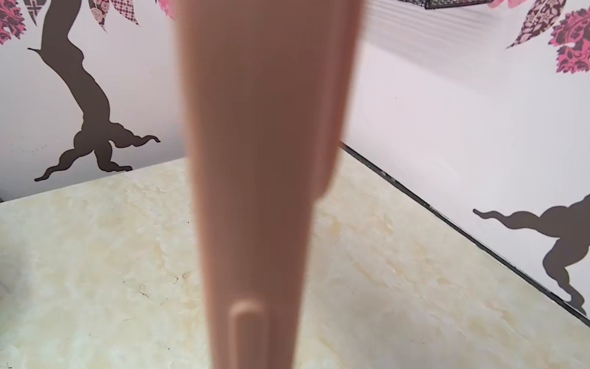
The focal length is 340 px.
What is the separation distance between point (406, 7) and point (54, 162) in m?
0.74

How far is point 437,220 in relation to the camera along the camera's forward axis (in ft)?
2.17

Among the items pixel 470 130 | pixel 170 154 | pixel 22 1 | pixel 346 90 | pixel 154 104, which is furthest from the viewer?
pixel 170 154

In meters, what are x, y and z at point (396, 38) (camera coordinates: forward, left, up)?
(0.706, -0.194, 0.270)

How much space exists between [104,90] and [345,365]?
603mm

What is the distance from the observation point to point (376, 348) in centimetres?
43.7

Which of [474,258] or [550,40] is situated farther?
[474,258]

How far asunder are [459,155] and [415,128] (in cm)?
9.7

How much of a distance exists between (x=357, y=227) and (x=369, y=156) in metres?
0.26

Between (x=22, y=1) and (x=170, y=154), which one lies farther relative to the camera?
(x=170, y=154)

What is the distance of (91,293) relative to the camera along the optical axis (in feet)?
1.40

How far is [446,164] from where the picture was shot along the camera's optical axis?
68.4 cm

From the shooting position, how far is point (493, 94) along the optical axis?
59.8cm

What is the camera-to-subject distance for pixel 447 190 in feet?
2.28

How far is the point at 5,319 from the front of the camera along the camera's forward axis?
1.248ft

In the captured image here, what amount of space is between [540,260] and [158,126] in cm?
73.7

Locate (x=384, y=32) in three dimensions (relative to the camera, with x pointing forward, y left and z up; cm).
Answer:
(72.6, -17.5, 28.9)

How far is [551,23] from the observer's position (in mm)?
522

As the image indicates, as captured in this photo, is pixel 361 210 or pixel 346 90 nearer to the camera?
pixel 346 90

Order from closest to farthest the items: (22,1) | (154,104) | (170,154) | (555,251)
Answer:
(22,1) < (555,251) < (154,104) < (170,154)

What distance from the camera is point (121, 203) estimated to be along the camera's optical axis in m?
0.57

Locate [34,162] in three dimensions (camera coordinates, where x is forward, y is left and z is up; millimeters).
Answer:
(601, 506, 40)

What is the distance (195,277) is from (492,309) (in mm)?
421
